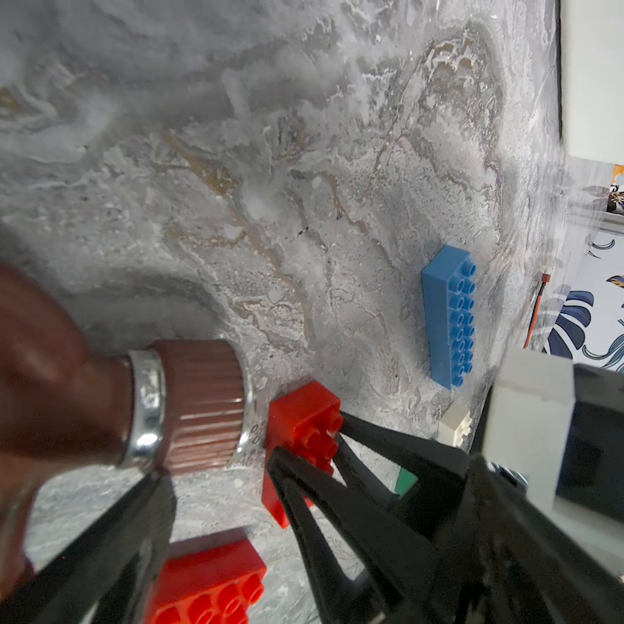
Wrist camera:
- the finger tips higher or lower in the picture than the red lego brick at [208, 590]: Higher
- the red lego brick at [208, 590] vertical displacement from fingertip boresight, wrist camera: Down: 8.9 cm
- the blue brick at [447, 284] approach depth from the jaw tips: 14.3 cm
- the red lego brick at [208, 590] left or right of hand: Left
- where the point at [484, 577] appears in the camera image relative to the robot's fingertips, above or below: Below
